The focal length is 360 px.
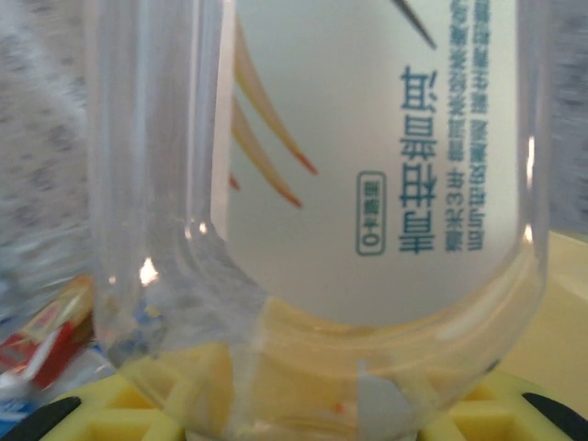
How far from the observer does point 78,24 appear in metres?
0.473

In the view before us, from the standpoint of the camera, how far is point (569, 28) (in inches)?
9.91

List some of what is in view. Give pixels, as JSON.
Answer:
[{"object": "white-labelled bottle", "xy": [367, 156]}]

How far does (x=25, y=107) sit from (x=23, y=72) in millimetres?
53

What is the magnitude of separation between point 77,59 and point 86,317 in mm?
358

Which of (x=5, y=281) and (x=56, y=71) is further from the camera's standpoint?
(x=5, y=281)

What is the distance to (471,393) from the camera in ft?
0.207

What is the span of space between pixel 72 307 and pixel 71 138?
27.2 cm

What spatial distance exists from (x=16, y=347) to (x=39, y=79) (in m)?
0.358

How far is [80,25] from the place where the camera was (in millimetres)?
475

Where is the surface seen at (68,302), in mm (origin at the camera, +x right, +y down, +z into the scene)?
(-298, 108, 467)

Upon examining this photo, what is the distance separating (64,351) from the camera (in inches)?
17.80

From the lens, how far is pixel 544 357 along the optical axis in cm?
25.4

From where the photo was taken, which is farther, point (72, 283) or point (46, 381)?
point (72, 283)

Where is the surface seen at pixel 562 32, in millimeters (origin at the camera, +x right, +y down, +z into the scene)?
(192, -136, 256)

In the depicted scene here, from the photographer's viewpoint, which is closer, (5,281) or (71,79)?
(71,79)

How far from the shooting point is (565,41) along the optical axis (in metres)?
0.256

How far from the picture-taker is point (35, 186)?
23.43 inches
